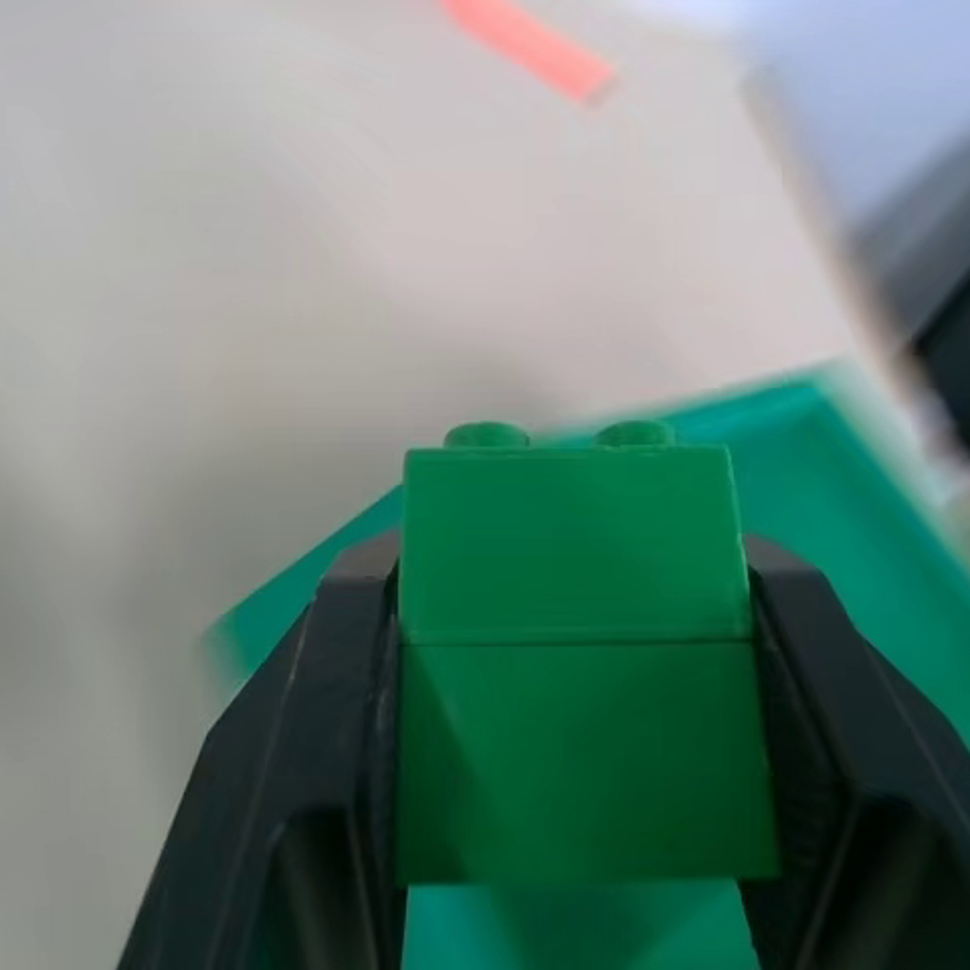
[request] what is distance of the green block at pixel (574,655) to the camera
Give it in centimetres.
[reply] 7.1 cm
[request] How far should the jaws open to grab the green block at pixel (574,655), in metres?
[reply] 0.020 m
